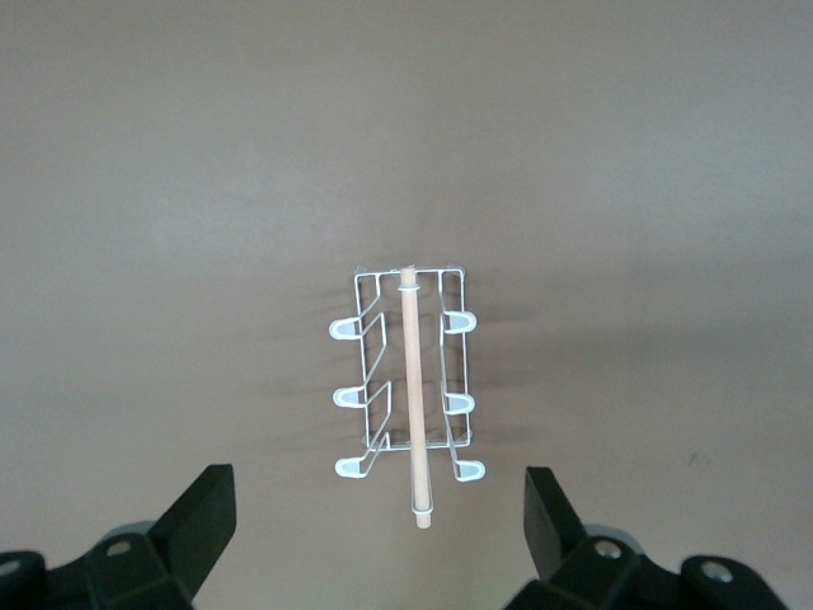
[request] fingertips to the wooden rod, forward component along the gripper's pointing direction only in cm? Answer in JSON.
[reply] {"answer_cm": 29}
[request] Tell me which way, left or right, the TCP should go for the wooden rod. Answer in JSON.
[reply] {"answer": "right"}
